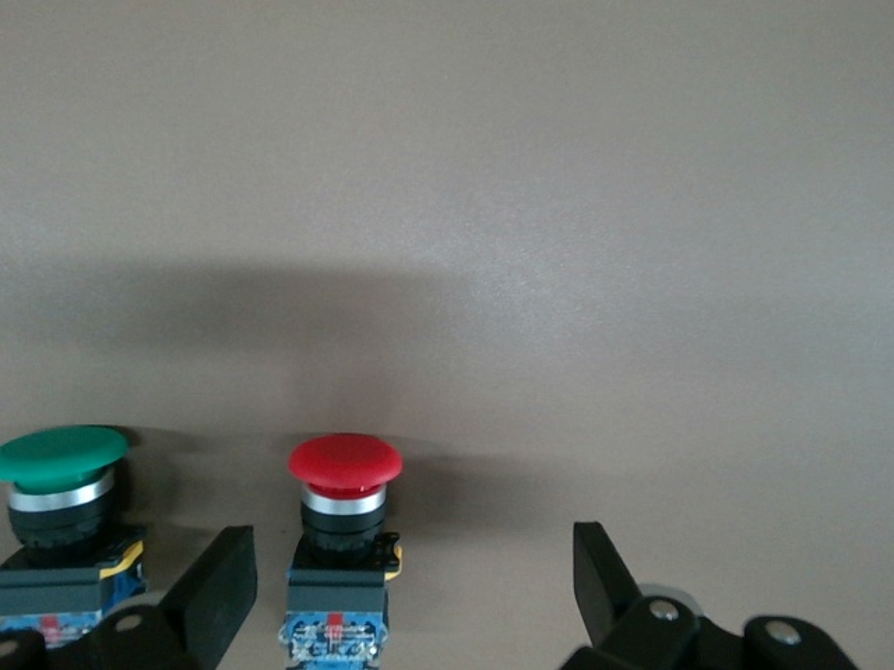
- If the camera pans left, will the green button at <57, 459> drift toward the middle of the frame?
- yes
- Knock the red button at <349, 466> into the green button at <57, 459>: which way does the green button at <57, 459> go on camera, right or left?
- left
